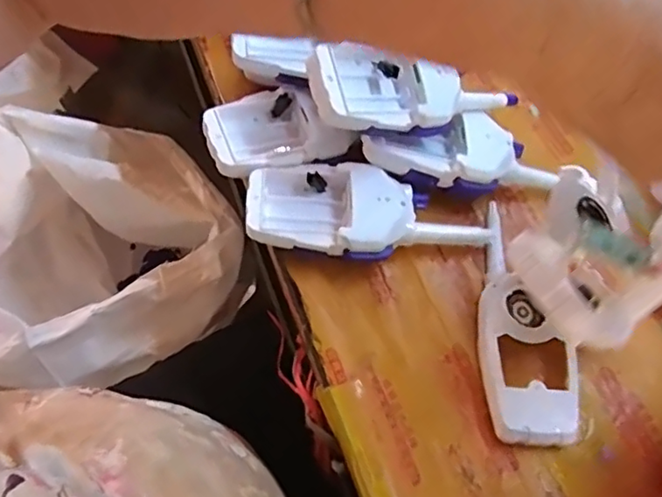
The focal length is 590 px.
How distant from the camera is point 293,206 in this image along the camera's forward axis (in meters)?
0.399

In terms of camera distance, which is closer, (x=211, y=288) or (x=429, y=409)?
(x=429, y=409)

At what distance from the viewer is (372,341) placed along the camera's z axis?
38.2 centimetres

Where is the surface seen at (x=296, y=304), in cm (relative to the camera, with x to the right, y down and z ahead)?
(-2.2, 3.6, 38.4)

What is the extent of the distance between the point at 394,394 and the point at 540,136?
0.248 metres

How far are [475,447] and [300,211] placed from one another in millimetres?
186

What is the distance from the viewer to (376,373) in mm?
372

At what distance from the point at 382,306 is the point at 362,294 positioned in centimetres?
1.6

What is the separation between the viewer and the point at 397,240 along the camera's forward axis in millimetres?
384

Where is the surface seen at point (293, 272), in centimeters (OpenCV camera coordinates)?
(-2.5, 1.6, 38.9)

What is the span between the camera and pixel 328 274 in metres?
0.394

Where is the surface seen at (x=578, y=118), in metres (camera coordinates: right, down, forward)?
(0.073, -0.038, 0.174)

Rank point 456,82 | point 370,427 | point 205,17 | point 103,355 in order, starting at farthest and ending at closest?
point 103,355 > point 456,82 > point 370,427 > point 205,17

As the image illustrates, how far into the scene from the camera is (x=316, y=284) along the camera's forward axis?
1.279 ft

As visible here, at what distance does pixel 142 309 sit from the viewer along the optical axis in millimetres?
533

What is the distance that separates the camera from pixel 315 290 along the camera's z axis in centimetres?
38.8

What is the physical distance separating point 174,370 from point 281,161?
23.3 cm

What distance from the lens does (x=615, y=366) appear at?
0.386m

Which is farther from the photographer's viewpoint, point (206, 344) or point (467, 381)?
point (206, 344)

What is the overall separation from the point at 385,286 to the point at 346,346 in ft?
0.164

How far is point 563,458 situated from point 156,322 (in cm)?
35.7

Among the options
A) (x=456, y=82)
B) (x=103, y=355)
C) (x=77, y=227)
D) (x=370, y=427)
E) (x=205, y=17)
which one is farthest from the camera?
(x=77, y=227)

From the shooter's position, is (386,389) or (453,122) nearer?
(386,389)
